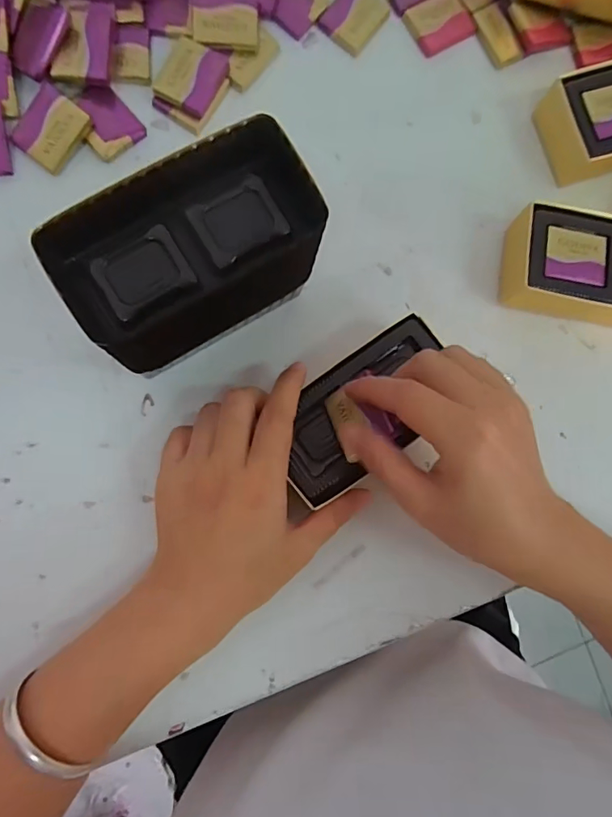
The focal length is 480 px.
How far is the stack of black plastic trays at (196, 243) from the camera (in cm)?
24.5
